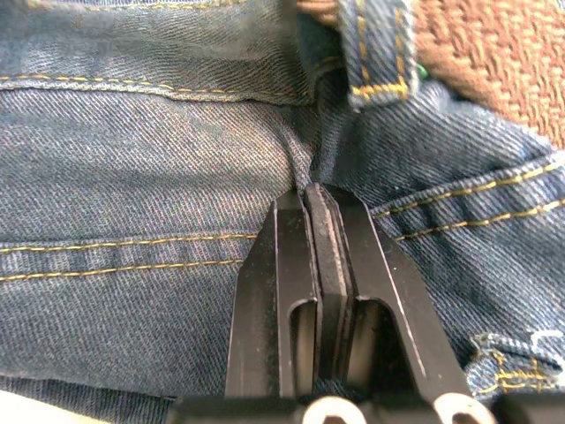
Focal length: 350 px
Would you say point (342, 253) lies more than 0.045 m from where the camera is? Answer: yes
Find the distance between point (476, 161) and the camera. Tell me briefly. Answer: About 0.074 m.
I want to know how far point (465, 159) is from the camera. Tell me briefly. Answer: Close to 0.074 m.
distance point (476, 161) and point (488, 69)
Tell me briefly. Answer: About 0.019 m, straight-line.
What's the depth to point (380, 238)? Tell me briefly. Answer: Its depth is about 0.069 m.
